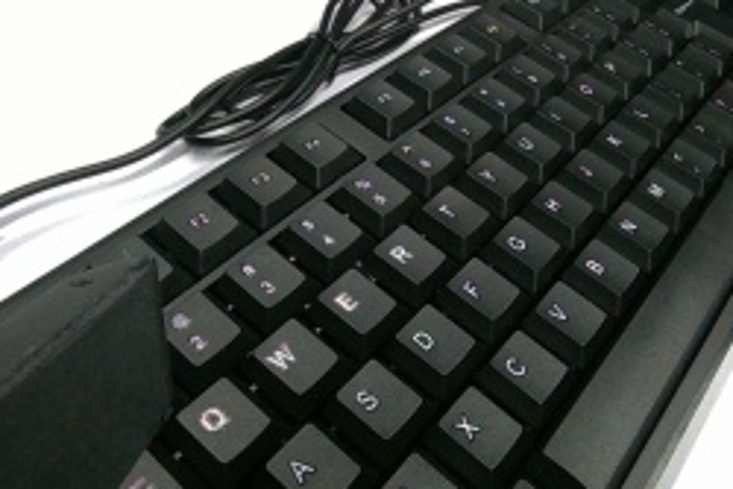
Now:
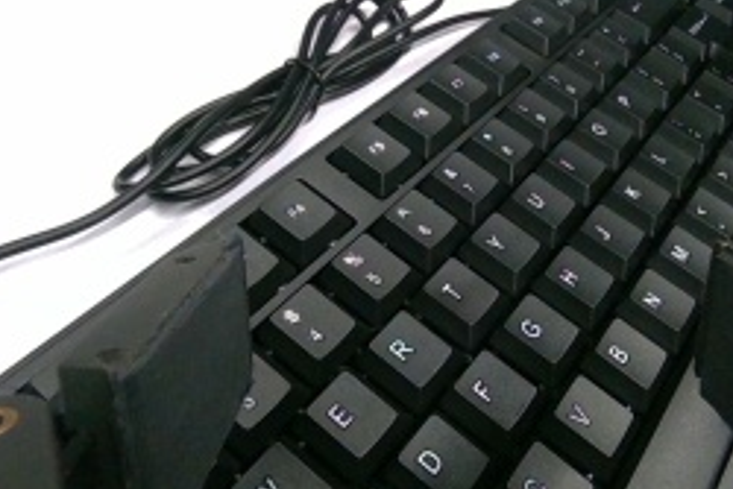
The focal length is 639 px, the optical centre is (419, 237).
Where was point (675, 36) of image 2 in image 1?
[662, 16]
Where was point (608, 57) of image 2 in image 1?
[598, 31]
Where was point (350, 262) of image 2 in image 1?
[360, 186]
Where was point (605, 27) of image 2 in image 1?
[596, 7]
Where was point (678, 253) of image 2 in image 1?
[655, 190]
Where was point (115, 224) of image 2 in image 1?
[159, 162]
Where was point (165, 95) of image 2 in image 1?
[202, 64]
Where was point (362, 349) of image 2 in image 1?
[367, 256]
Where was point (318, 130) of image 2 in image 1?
[335, 94]
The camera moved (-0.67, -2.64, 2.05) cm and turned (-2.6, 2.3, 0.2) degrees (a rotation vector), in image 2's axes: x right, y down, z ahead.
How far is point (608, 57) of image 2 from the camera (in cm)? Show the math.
Same point in image 1: (598, 31)
Lens distortion: small
With the camera's turn undone = (598, 31) rotated by (2.6, -2.3, -0.2) degrees = (572, 0)
Parallax in y = 0 − 57 = -57 px
Pixels from centre = 0 − 237 = -237 px
Depth = (focal length × move down − pixels from centre × move ahead) / parallax = (639 × (-2.64) − (-237) × 2.05) / (-57) = (-1686.96 − (-485.85)) / (-57) = -1201.11 / (-57) = 21.1 cm
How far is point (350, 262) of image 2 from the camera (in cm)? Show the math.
Same point in image 1: (360, 186)
Lens distortion: small
With the camera's turn undone = (360, 186) rotated by (2.6, -2.3, -0.2) degrees = (333, 157)
Parallax in y = 157 − 262 = -105 px
Pixels from centre = 157 − 237 = -80 px
Depth = (focal length × move down − pixels from centre × move ahead) / parallax = (639 × (-2.64) − (-80) × 2.05) / (-105) = (-1686.96 − (-164)) / (-105) = -1522.96 / (-105) = 14.5 cm
